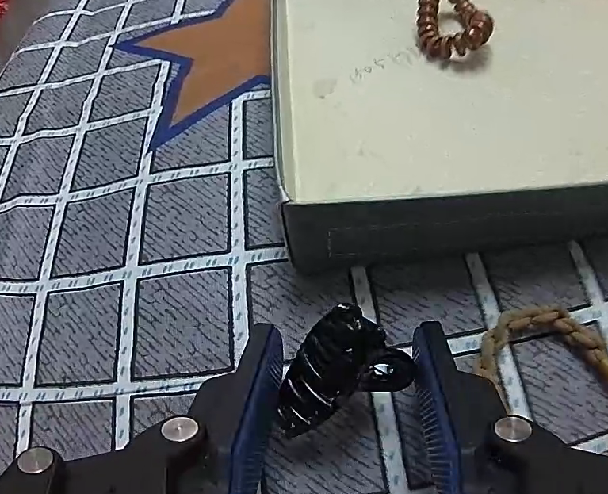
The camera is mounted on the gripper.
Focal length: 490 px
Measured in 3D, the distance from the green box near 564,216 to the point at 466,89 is 8.6 centimetres.
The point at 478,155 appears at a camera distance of 18.0 centimetres.
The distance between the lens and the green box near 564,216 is 14.2 centimetres.
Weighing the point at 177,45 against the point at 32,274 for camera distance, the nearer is the point at 32,274.
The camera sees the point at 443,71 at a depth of 20.9 centimetres.
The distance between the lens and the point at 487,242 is 15.2 centimetres.
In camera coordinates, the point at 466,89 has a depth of 20.1 centimetres.
